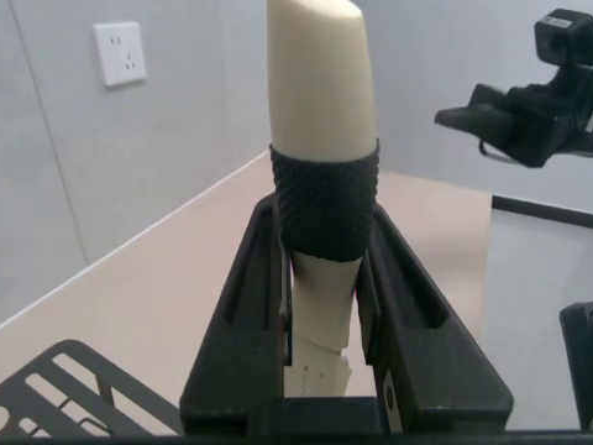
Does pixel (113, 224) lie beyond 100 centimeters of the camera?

No.

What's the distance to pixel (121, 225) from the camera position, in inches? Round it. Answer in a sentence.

In this image, the depth of pixel (121, 225) is roughly 26 inches.

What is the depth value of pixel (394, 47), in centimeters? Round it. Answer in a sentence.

Pixel (394, 47) sits 193 centimeters from the camera.

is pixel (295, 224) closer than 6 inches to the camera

Yes.

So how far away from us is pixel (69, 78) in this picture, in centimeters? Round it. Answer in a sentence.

Relative to the camera, pixel (69, 78) sits at a depth of 52 centimeters.

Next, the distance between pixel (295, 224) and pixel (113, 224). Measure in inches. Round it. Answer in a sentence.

Pixel (295, 224) and pixel (113, 224) are 25 inches apart.

